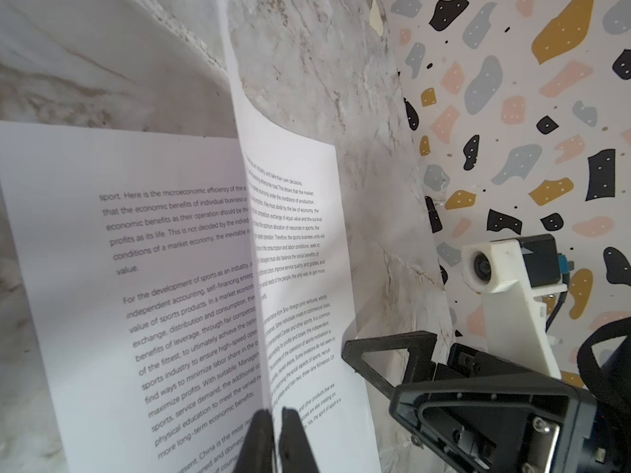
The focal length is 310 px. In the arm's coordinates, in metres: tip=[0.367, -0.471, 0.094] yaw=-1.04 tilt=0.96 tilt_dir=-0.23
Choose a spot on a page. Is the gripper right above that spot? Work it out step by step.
Page: at (128, 206)
Where the gripper would land: (159, 390)
Gap right in the picture ~ -0.020 m
Gap up in the picture ~ 0.079 m
Picture right, in the arm's axes = (cos(yaw), sin(yaw)) = (cos(-1.04), sin(-1.04)) = (0.506, -0.862)
Picture up, in the arm's axes = (-sin(yaw), cos(yaw)) = (0.862, 0.506)
Move = gap right * picture right + gap up * picture up = -0.020 * (0.506, -0.862) + 0.079 * (0.862, 0.506) = (0.058, 0.057) m
New position = tip + move = (0.367, -0.471) + (0.058, 0.057) = (0.425, -0.414) m
Length of the move = sqrt(0.058**2 + 0.057**2) = 0.081 m
Lined up (within 0.02 m)? 0.081 >= 0.02, so no
